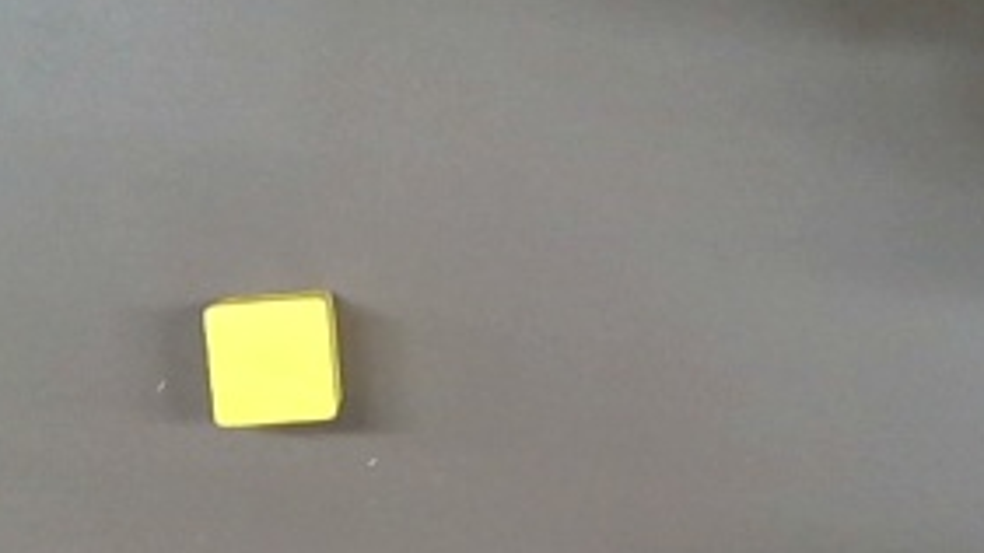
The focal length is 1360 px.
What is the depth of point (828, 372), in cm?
58.5
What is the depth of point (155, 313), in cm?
59.3
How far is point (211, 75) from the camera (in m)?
0.57
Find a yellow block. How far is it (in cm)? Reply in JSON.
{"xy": [271, 348], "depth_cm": 54.4}
